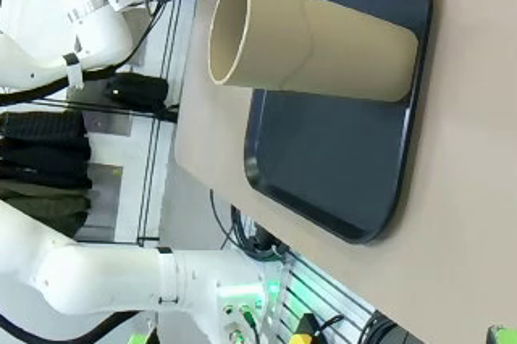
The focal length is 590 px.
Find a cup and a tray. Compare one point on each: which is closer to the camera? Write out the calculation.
Cup: at (280, 37), depth ≈ 40.2 cm
Tray: at (327, 155), depth ≈ 59.7 cm
Compare the depths: 40.2 < 59.7
Closer: cup
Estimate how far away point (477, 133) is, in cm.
41.1
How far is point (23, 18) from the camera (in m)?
3.697
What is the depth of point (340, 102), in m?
0.583
